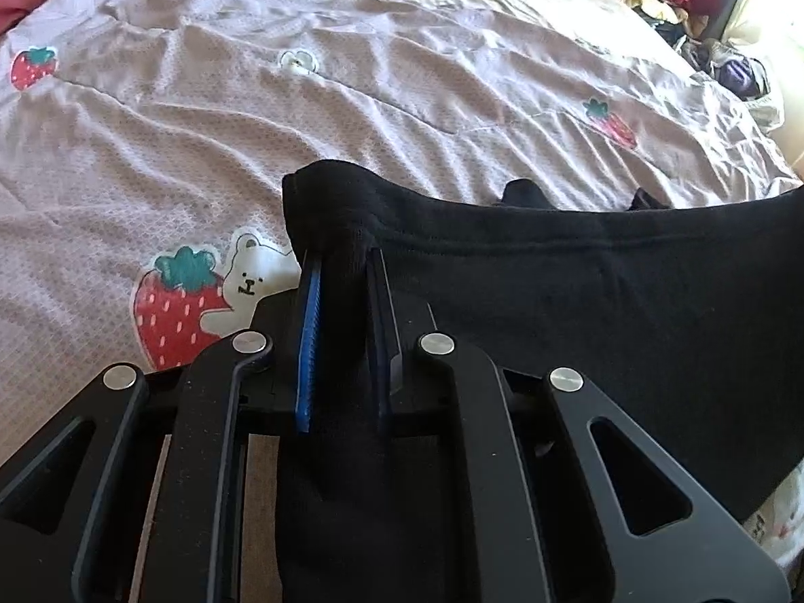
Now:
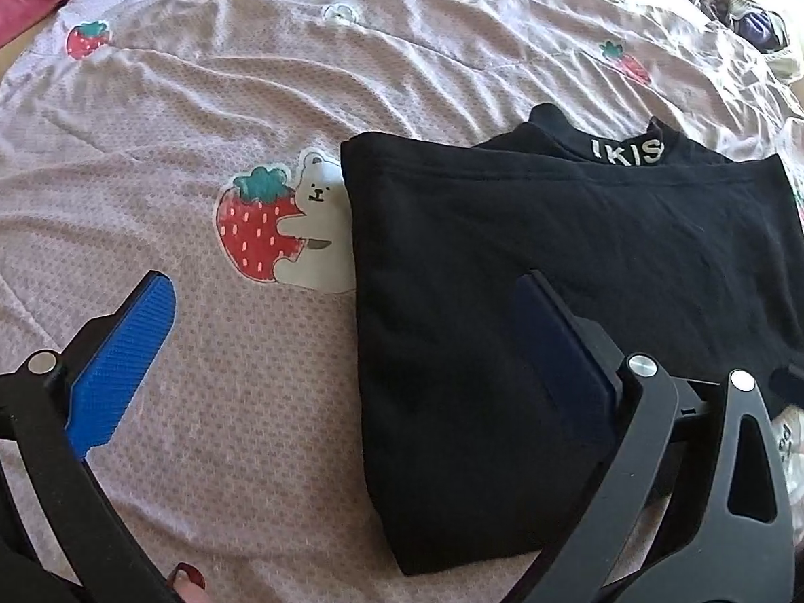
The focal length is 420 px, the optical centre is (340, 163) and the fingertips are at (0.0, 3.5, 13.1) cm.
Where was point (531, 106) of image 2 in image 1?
[506, 180]
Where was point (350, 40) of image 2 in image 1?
[305, 93]
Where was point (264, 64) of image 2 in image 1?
[207, 116]
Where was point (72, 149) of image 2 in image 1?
out of view
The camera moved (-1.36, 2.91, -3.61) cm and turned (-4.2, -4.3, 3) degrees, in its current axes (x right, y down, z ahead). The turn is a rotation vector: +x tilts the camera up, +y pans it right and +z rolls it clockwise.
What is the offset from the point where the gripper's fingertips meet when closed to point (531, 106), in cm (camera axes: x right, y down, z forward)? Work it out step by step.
Match in image 1: (506, 180)
Lens distortion: too large to triangulate
Estimated depth ≈ 30.5 cm
Right of the camera ≈ 15.0 cm
Down from the camera ≈ -4.5 cm
Offset = (right, down, depth) − fingertips = (15.0, -4.5, 30.5) − (0.0, 3.5, 13.1) = (15.0, -8.0, 17.4) cm
If I closed now, would that point be between the fingertips? no
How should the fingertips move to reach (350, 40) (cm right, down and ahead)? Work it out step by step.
Match in image 1: (305, 93)
Lens distortion: too large to triangulate
Estimated depth ≈ 33.7 cm
Right of the camera ≈ 0.8 cm
Down from the camera ≈ -10.2 cm
Offset = (right, down, depth) − fingertips = (0.8, -10.2, 33.7) − (0.0, 3.5, 13.1) = (0.8, -13.7, 20.6) cm
If I closed now, would that point be between the fingertips? no
